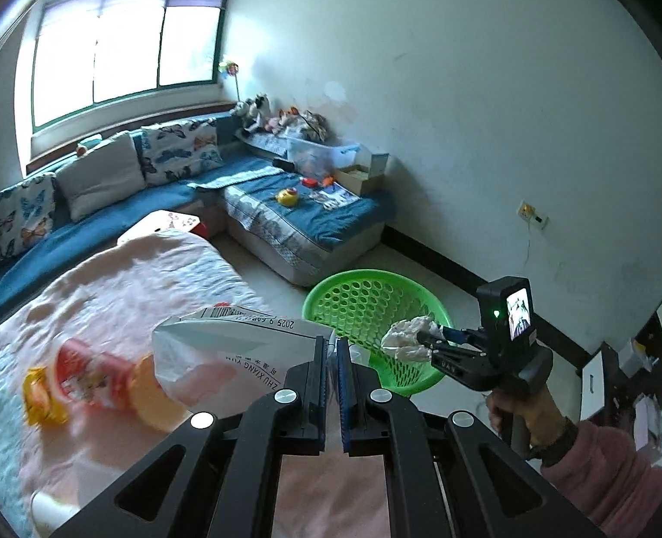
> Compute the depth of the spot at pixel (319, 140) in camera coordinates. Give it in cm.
about 170.0 cm
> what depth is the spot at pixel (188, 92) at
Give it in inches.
about 77.1 in
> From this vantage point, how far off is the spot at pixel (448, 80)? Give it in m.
about 1.083 m
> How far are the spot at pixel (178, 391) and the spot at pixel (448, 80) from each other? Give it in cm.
about 163.5 cm
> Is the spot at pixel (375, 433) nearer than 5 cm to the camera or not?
no
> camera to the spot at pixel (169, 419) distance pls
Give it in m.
about 0.213 m
